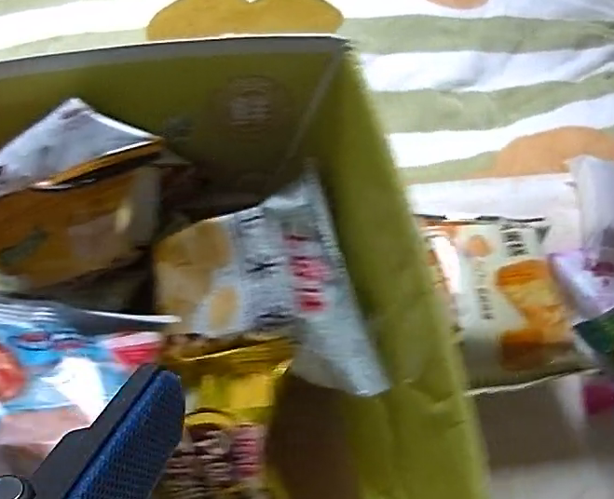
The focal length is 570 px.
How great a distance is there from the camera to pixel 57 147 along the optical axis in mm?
238

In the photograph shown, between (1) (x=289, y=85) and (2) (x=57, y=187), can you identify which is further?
(1) (x=289, y=85)

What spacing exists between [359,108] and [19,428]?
20.1 centimetres

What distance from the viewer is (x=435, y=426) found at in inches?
8.52

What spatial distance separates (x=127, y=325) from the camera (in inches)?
9.28

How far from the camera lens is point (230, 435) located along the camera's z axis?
24.1cm

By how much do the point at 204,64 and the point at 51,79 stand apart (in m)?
0.083

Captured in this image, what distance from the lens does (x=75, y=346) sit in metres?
0.214

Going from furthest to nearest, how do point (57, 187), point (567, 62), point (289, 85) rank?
1. point (567, 62)
2. point (289, 85)
3. point (57, 187)

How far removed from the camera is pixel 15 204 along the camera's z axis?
0.237 m

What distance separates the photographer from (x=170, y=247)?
28.3cm

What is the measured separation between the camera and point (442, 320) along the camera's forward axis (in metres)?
0.209

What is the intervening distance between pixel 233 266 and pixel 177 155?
0.093 meters

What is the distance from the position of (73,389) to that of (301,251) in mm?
128

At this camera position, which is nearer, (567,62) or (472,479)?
(472,479)

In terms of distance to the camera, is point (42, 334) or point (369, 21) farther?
point (369, 21)

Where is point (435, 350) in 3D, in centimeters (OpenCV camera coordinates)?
(4.8, 3.9, 21.3)

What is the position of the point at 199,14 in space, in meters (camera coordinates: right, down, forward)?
(-0.160, -0.323, 0.750)

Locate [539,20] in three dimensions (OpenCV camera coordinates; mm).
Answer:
(350, -356, 781)

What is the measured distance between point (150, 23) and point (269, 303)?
62.2cm

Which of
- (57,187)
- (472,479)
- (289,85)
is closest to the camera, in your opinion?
(472,479)

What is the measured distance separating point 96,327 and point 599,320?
10.56 inches

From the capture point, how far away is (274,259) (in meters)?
0.265
